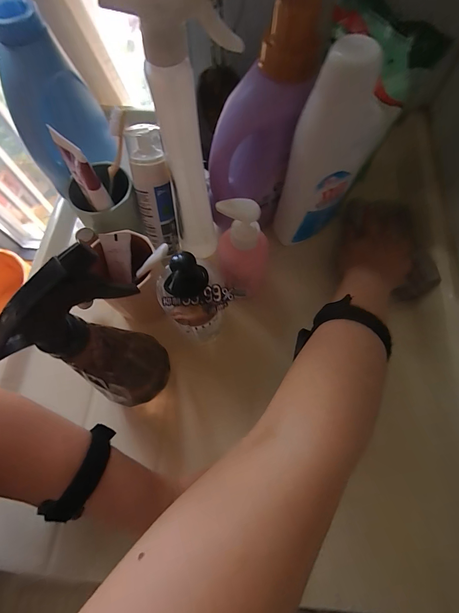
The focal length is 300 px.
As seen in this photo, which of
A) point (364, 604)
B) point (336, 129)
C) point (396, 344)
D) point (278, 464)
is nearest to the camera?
point (278, 464)

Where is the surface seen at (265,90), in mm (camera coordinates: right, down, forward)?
(35, -208, 285)

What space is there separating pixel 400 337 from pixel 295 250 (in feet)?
0.627

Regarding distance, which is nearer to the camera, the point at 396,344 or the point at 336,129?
the point at 336,129

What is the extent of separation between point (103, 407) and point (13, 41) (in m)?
0.394

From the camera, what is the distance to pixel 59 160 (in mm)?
361

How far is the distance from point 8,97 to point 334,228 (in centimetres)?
42.1

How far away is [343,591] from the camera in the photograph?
0.317 m

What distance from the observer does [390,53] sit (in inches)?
11.42

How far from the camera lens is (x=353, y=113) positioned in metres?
0.261

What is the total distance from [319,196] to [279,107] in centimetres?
10.3

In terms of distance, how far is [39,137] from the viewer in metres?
0.343

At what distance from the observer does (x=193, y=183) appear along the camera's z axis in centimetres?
32.9

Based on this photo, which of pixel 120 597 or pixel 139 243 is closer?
pixel 120 597

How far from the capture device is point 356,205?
1.464ft

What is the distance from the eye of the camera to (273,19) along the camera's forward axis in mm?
260

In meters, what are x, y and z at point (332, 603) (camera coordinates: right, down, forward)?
(0.107, 0.307, 0.307)

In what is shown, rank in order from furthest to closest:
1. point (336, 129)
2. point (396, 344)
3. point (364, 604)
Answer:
point (396, 344)
point (364, 604)
point (336, 129)

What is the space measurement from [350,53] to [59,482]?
1.385 feet

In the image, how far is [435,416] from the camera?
0.378 meters

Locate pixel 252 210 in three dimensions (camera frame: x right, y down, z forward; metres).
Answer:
(0.021, -0.091, 0.280)

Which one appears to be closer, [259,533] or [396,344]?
[259,533]

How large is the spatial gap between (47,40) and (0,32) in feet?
0.127
